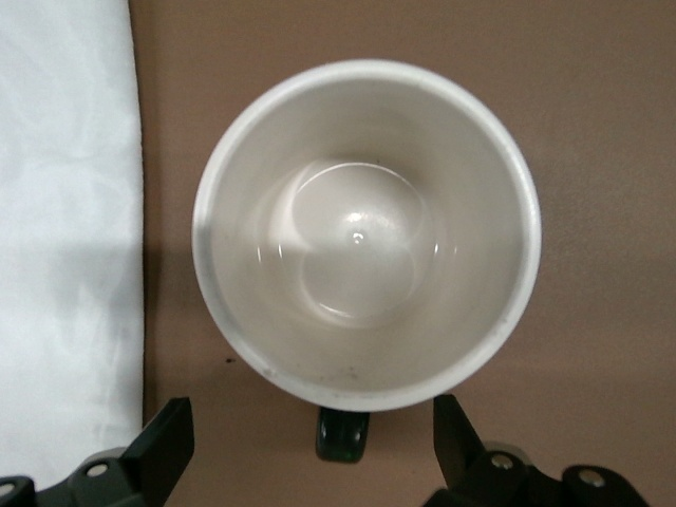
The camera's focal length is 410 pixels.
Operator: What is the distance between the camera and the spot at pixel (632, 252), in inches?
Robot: Somewhere near 7.2 inches.
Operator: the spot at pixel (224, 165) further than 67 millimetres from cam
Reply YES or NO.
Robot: YES.
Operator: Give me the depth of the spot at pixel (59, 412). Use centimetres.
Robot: Estimated at 19.4 centimetres.
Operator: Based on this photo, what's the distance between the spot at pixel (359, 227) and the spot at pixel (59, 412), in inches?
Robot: Roughly 6.6 inches in a straight line.
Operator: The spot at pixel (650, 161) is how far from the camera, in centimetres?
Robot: Approximately 18.2 centimetres.
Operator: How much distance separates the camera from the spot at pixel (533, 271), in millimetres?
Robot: I'd estimate 107 millimetres.
